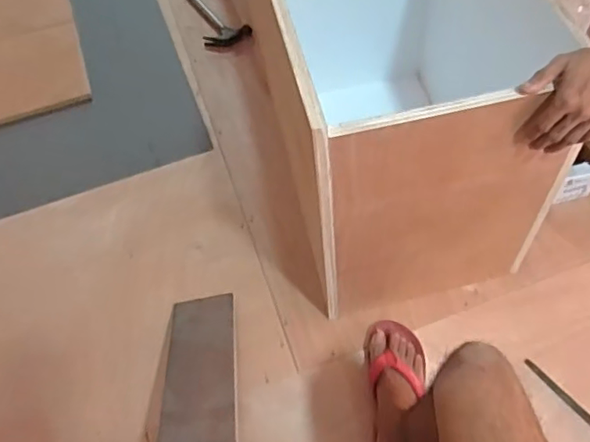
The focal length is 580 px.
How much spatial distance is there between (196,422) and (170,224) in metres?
0.527

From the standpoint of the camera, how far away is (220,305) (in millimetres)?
1186

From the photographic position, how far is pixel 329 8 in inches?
50.50

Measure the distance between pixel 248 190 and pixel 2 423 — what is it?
0.660 metres

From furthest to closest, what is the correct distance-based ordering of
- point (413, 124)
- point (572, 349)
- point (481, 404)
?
point (572, 349) > point (413, 124) > point (481, 404)

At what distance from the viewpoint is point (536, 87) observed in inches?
27.91

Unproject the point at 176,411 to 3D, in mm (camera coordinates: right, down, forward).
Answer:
(-190, 308, 982)

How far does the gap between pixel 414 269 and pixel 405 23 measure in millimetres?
607

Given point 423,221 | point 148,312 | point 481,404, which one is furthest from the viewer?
point 148,312

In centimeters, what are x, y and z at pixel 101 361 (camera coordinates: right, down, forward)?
(-37.1, 27.1, 118.2)

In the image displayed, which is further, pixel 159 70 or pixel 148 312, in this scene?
pixel 159 70

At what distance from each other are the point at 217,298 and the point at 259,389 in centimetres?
20.2

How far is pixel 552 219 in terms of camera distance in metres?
1.299

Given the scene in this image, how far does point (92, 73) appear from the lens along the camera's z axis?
1.636 metres

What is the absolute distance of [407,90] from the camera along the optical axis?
1.465 meters

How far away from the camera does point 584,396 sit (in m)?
1.054

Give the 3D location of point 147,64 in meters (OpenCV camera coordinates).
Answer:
(-0.421, -0.454, 1.714)

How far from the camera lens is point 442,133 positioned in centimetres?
74.8

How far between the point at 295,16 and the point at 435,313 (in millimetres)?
705

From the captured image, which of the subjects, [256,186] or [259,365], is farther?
[256,186]

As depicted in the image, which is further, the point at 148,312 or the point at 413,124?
the point at 148,312

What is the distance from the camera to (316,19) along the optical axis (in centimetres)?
129.3

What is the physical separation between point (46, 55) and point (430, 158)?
1.314 m
